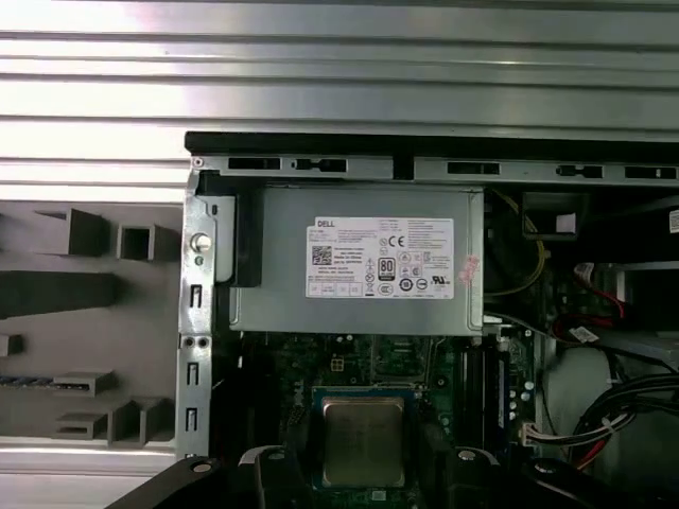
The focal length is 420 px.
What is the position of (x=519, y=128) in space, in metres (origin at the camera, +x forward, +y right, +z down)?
(0.386, 0.166, -0.121)

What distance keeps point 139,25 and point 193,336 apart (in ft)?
1.112

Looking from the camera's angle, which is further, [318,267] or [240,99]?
[240,99]

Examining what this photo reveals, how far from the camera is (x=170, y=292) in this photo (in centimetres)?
37.4

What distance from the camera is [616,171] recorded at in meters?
0.214

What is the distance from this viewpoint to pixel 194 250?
20.9 centimetres

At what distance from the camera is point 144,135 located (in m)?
0.386

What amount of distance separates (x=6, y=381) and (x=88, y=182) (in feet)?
0.613

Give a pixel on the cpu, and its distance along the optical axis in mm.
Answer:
[364, 438], 147 mm

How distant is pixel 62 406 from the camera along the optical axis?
0.367 m

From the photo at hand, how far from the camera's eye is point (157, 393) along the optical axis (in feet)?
1.209

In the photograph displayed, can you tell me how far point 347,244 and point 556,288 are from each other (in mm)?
238

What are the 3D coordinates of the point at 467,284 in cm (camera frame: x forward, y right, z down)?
(22.1, 6.7, 1.3)

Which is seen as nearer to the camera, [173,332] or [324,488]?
[324,488]

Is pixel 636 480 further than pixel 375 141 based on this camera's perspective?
Yes

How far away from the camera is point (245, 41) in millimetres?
390

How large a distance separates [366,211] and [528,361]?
231mm

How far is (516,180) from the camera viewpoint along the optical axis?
215 mm
